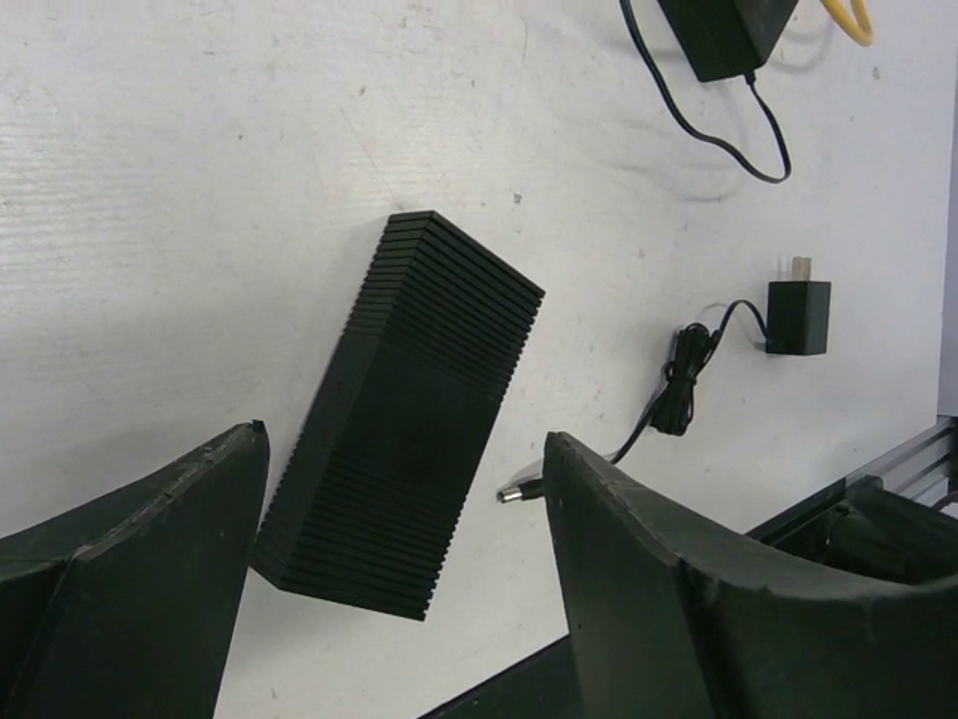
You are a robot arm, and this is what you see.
### Pushed sideways the long way to the frame's border, which border does the black wall adapter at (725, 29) hit, right or left?
left

### If a vertical line through the gripper splits the frame and I delete the piece lacking the black wall adapter, is it the left or right piece that gets deleted?
left

### Calling sorted(objects, key=lambda o: o.y) on pixel coordinates with y pointing down, which is first, the black plug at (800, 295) or the black wall adapter?
the black wall adapter

### If a rail moved the gripper sideways until it reached the black plug, would it carry the gripper right or left in the camera image?
right

### Sweeping right in the camera image, does the gripper travel away from or toward the black plug?
toward

